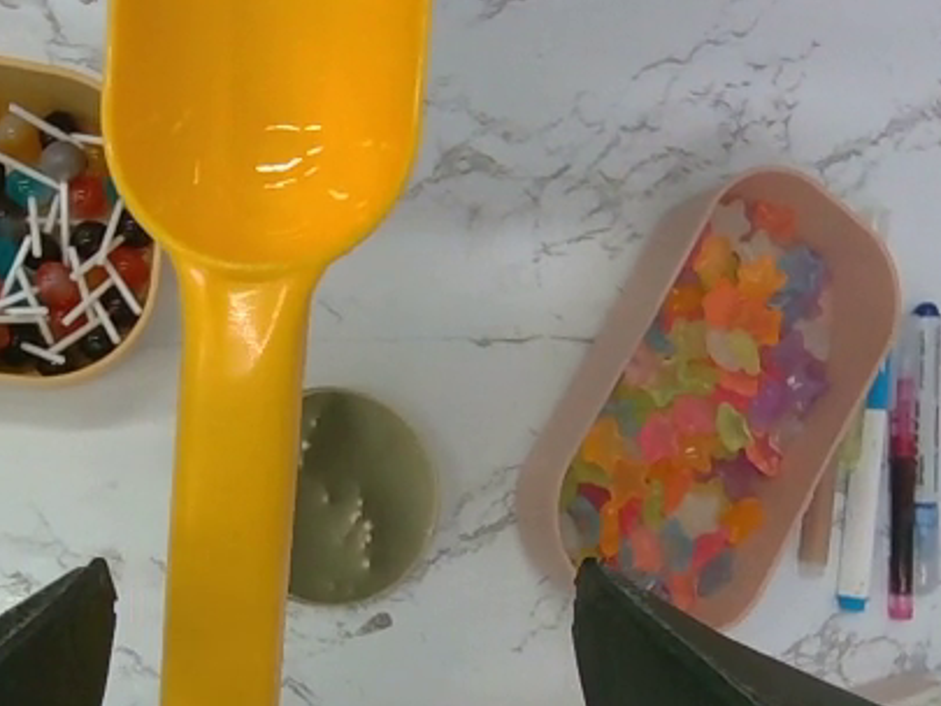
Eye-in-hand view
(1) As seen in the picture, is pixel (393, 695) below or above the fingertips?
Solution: below
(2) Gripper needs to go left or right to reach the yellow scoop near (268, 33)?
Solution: left
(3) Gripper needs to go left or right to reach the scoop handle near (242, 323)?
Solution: left
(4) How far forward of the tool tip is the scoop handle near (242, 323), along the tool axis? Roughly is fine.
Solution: 4 centimeters
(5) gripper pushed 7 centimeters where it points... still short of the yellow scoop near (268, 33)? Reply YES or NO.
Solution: YES
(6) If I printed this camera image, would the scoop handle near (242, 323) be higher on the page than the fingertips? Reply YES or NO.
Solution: YES
